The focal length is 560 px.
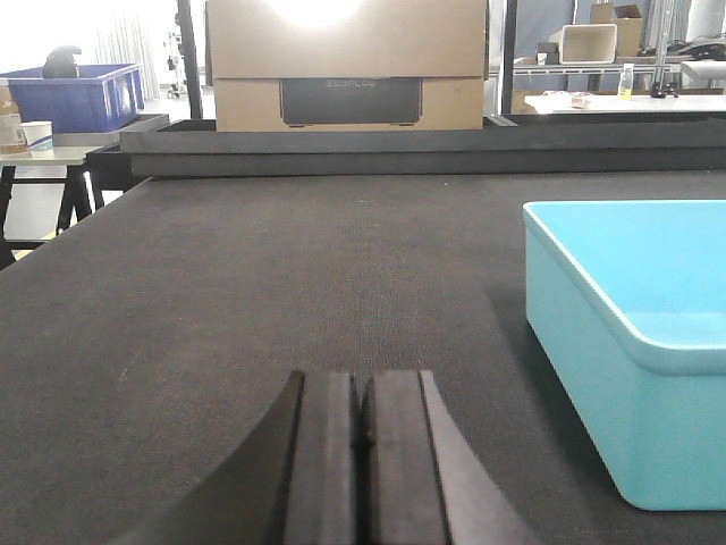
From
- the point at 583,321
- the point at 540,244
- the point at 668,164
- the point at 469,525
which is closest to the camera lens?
the point at 469,525

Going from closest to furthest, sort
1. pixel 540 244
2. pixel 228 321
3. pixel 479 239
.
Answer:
pixel 540 244
pixel 228 321
pixel 479 239

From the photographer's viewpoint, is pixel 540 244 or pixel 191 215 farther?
pixel 191 215

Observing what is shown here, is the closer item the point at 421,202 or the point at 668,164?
the point at 421,202

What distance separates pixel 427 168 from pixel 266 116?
296 millimetres

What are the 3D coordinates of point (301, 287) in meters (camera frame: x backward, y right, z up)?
(-0.568, -0.049, -0.040)

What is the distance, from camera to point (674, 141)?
3.100 feet

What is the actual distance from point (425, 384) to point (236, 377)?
344 mm

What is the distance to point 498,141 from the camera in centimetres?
95.7

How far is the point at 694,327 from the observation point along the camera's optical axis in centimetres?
46.1

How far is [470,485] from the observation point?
0.252ft

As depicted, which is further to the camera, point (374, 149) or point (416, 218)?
point (374, 149)

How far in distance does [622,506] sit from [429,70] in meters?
0.798

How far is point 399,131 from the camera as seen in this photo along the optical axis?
961 mm

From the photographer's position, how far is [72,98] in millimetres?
1503

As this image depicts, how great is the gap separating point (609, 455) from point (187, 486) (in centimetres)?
23.5

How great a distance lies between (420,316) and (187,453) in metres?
0.234

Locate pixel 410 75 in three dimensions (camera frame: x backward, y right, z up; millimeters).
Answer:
(-965, 102, 295)

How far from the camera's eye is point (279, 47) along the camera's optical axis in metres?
0.949

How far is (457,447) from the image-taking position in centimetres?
8.5

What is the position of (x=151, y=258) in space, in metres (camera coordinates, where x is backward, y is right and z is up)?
(-0.656, -0.230, -0.011)

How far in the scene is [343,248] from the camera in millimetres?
671

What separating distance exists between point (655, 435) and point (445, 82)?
2.591ft
